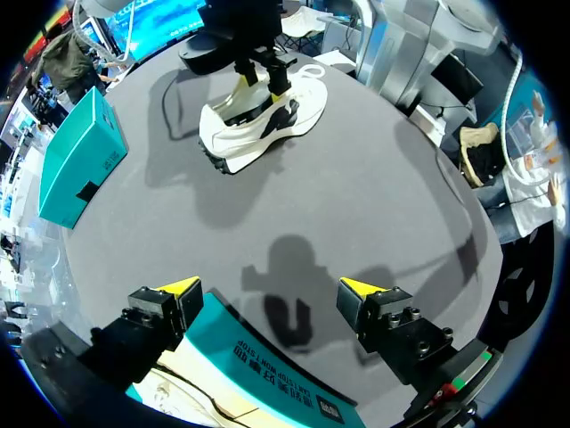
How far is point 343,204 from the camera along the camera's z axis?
309 mm

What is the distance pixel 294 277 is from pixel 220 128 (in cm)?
24.4

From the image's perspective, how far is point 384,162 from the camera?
1.099 ft

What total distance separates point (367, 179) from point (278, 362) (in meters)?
0.347

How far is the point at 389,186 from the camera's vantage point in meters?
0.320

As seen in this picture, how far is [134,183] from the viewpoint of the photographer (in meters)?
0.323

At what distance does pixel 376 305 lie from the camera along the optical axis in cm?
6.6

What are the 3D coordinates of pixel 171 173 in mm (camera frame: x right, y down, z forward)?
(-215, -80, 327)

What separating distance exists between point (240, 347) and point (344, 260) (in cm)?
20.1

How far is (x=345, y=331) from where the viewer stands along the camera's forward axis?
9.80 inches

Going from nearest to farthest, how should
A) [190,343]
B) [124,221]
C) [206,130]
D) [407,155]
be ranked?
1. [190,343]
2. [206,130]
3. [124,221]
4. [407,155]

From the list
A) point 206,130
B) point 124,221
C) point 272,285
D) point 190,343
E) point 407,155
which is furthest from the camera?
point 407,155

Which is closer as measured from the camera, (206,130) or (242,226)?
(206,130)

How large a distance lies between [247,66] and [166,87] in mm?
408

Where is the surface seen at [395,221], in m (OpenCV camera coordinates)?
(0.215, 0.015, 0.300)

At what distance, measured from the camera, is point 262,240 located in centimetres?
29.2

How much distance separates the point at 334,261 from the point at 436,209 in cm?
27.5

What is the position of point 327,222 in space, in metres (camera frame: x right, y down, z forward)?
(0.078, 0.014, 0.300)

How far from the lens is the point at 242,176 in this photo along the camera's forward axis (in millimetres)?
323

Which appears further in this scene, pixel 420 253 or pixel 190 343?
pixel 420 253

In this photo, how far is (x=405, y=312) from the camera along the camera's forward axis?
0.062 meters
